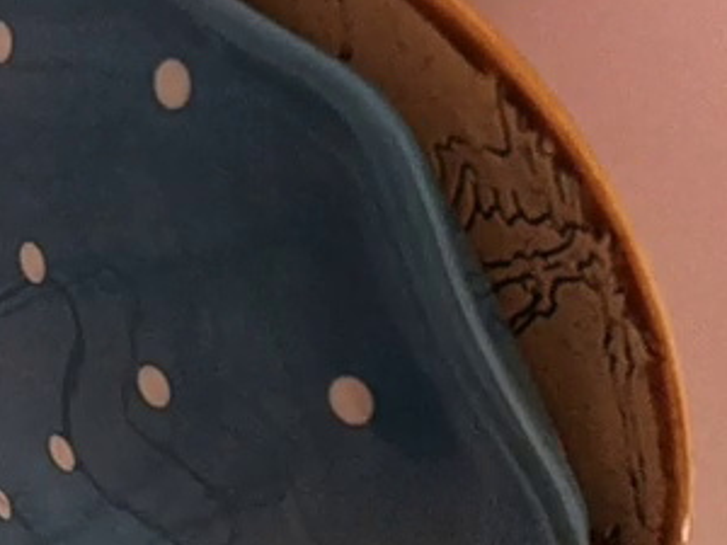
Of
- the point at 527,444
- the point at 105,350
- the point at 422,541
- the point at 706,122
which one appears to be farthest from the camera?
the point at 706,122

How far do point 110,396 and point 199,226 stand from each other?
41 millimetres

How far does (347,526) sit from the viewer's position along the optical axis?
114 millimetres

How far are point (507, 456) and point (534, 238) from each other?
0.023 metres

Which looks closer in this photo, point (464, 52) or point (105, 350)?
point (464, 52)

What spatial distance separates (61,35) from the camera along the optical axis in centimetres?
11.6

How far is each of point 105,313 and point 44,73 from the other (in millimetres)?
40

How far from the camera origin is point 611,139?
1.035 feet

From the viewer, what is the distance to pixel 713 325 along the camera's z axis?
28.7 cm

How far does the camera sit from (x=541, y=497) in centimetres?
8.2

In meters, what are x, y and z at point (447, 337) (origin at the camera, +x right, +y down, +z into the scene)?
(0.009, 0.007, 0.086)

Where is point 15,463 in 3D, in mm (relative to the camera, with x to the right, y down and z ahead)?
(-71, 40, 160)

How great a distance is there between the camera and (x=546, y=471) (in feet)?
0.267

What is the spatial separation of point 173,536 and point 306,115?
0.271ft

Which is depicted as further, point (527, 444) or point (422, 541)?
point (422, 541)

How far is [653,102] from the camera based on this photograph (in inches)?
11.80

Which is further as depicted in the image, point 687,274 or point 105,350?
point 687,274

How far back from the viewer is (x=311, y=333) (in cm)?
10.7

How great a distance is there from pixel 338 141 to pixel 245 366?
4.1 cm

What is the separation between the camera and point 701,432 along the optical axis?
29.2 centimetres

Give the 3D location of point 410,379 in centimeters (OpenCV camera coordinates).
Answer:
(0.6, 1.3, 9.9)

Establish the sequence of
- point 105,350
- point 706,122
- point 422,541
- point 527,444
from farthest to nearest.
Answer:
point 706,122 > point 105,350 > point 422,541 > point 527,444

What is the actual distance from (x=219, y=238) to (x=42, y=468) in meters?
0.076
